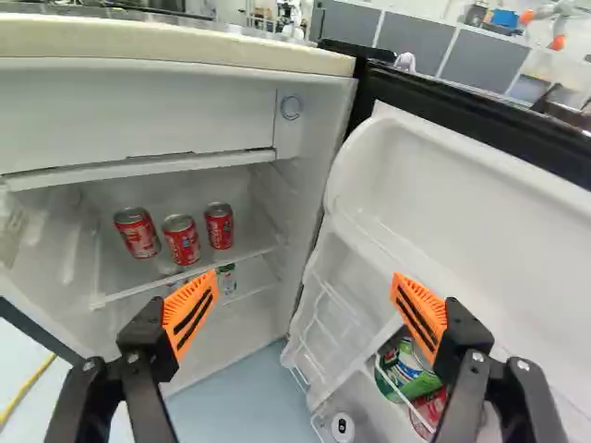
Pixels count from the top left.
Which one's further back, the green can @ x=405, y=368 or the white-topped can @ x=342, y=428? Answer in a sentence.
It's the white-topped can.

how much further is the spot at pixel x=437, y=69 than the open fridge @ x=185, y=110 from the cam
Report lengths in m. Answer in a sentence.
My estimate is 2.361 m.

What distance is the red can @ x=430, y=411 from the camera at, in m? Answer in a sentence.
That's 0.284 m.

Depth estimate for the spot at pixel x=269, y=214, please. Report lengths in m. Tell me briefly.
0.616 m or so.

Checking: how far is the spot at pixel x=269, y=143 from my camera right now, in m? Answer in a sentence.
It's about 0.370 m away.

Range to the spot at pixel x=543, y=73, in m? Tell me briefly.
2.394 m.

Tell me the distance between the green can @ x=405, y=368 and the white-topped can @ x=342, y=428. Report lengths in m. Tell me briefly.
Approximately 0.318 m.

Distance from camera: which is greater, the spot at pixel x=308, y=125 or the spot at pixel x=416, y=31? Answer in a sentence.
The spot at pixel x=416, y=31 is more distant.

